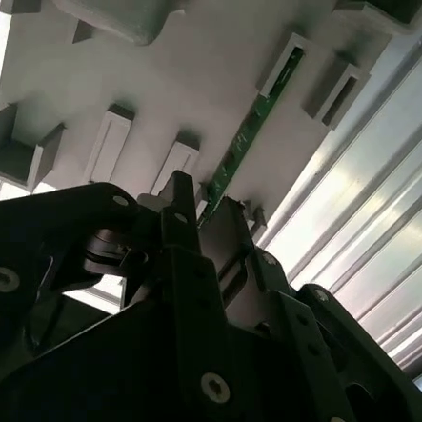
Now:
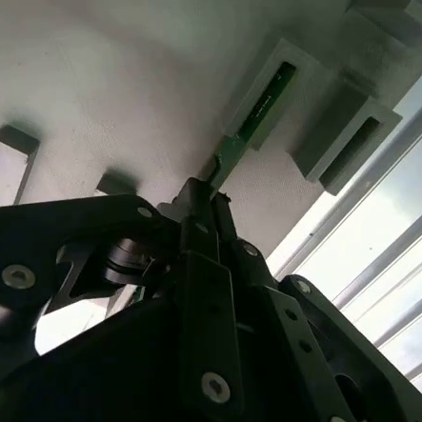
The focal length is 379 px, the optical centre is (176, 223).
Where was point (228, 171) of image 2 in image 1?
[260, 125]
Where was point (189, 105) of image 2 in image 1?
[234, 80]
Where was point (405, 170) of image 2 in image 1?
[381, 115]
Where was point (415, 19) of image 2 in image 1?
[369, 16]
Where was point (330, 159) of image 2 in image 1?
[328, 106]
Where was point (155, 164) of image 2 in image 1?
[212, 122]
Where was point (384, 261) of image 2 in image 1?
[374, 184]
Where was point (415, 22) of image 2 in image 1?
[370, 17]
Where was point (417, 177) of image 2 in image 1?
[390, 119]
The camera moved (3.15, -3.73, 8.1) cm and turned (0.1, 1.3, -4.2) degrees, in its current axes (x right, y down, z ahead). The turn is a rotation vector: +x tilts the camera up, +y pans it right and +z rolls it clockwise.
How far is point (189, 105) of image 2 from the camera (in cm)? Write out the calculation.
Same point in image 1: (234, 80)
Lens distortion: small
Corrected for the turn = (234, 80) rotated by (-0.1, -1.3, 4.2) degrees = (235, 86)
Disparity in x = 235 - 189 = 46 px
Pixels from centre = 235 - 176 = 59 px
Depth = (focal length * move right - pixels from centre * move ahead) / disparity = (379 * 3.15 - 59 * 8.1) / 46 = (1193.85 - 477.9) / 46 = 715.95 / 46 = 15.6 cm
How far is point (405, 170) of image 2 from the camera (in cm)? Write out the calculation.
Same point in image 1: (381, 115)
Lens distortion: small
Corrected for the turn = (381, 115) rotated by (-0.1, -1.3, 4.2) degrees = (377, 132)
Disparity in y = 132 - 170 = -38 px
Pixels from centre = 132 - 223 = -91 px
Depth = (focal length * move down - pixels from centre * move ahead) / disparity = (379 * (-3.73) - (-91) * 8.1) / (-38) = (-1413.67 - (-737.1)) / (-38) = -676.57 / (-38) = 17.8 cm
